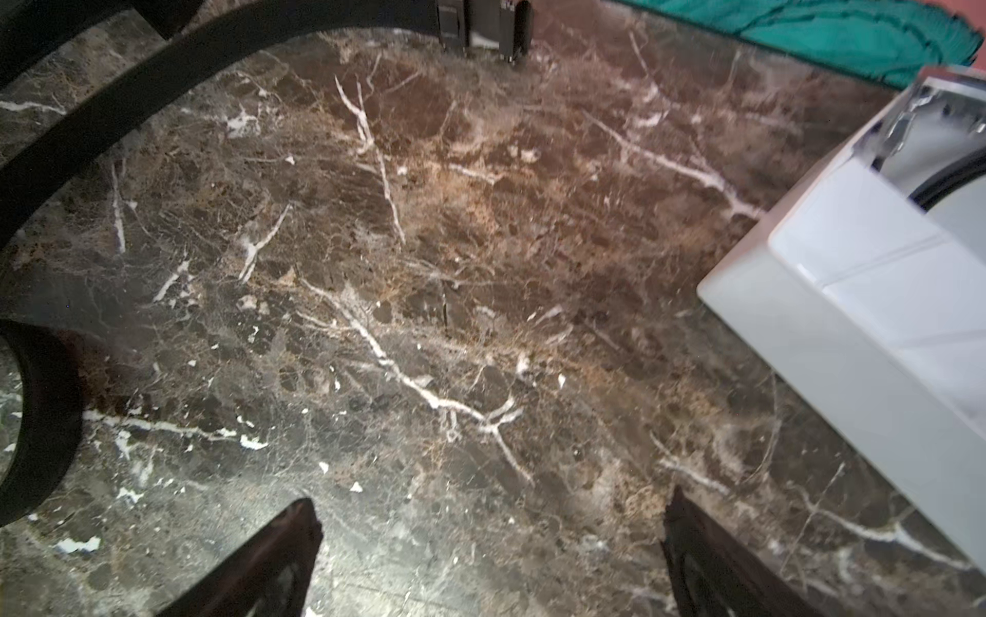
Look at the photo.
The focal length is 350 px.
How much more forward travel do the fingers need to be level with the white rectangular plastic storage box seen at column 832, row 341? Round it. Don't use digits.
eleven centimetres

Camera view: the white rectangular plastic storage box seen at column 832, row 341 left or right of the gripper?
right

